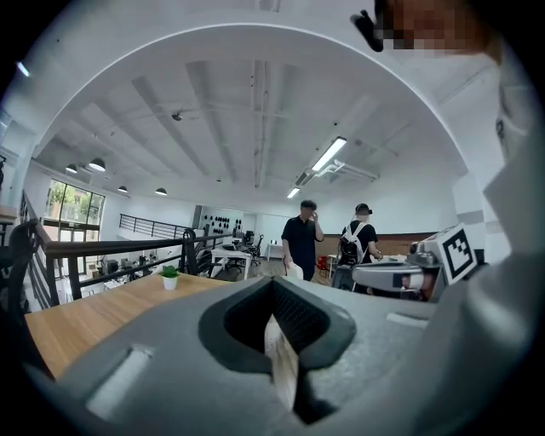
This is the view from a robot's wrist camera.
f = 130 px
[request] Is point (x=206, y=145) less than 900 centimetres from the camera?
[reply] yes
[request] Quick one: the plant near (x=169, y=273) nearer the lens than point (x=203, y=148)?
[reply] yes
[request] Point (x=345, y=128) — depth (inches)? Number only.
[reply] 78.3
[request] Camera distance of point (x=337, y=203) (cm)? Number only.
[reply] 439.9
